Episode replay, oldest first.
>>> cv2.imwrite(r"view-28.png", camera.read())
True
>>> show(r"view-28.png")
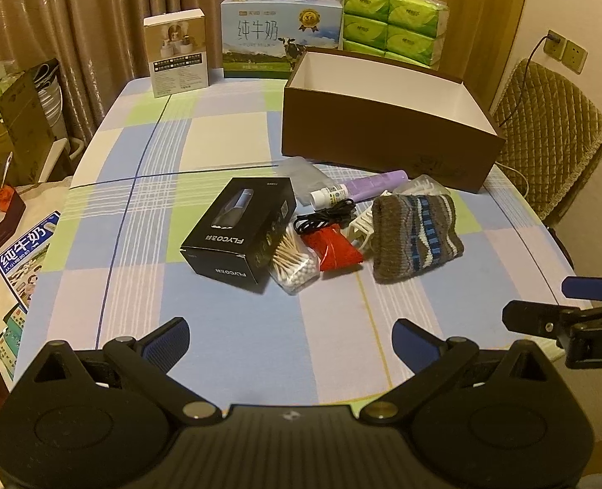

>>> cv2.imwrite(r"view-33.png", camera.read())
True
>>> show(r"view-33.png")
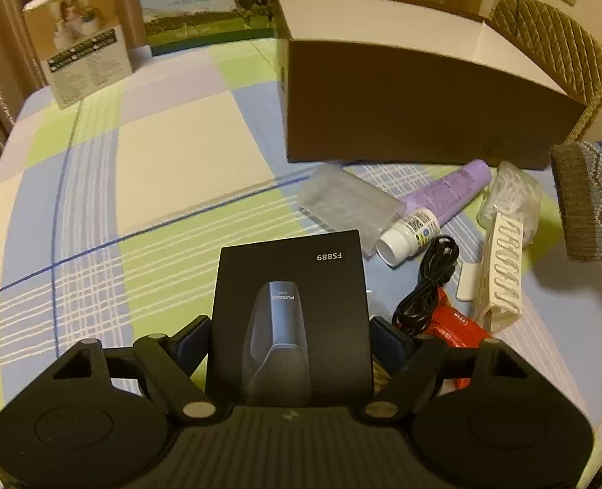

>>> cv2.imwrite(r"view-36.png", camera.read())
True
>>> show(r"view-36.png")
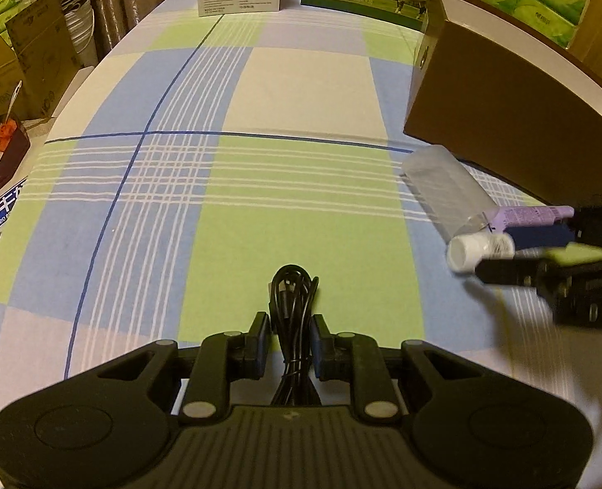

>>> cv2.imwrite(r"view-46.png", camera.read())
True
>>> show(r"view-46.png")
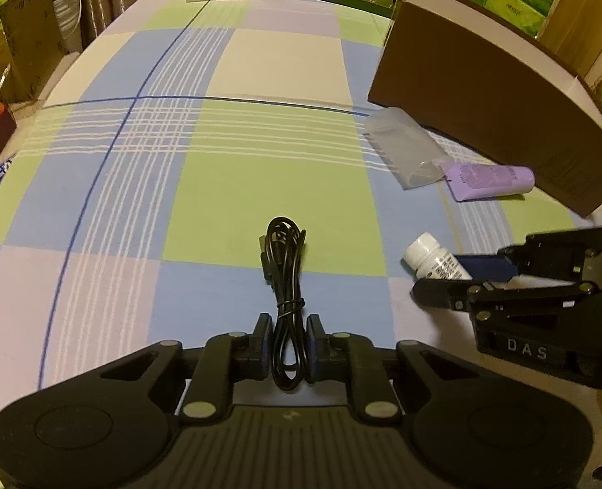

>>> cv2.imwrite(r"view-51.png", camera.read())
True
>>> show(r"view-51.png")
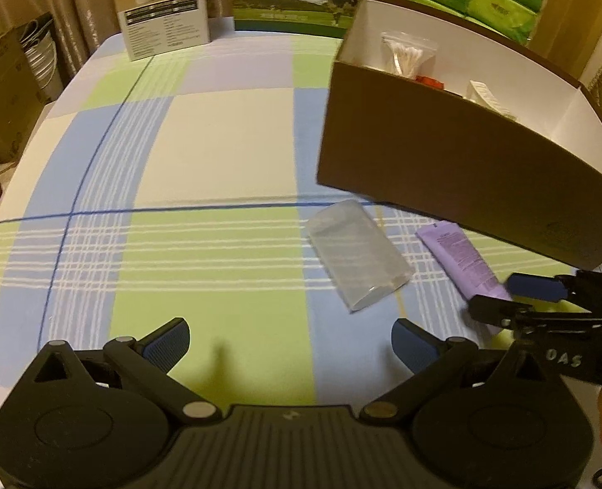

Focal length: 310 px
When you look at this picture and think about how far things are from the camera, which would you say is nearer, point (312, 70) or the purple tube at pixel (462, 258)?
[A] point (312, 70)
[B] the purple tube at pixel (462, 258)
[B] the purple tube at pixel (462, 258)
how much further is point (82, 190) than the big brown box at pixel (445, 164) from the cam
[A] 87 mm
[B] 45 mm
[B] 45 mm
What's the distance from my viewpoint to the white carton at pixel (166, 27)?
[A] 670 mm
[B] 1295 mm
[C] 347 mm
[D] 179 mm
[C] 347 mm
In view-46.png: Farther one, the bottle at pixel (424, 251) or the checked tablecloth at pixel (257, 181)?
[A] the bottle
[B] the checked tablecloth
[B] the checked tablecloth
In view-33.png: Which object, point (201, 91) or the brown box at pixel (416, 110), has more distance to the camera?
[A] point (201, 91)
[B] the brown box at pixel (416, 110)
[A] point (201, 91)
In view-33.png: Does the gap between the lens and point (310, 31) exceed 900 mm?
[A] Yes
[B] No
[B] No
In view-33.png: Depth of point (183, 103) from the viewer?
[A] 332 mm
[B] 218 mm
[A] 332 mm
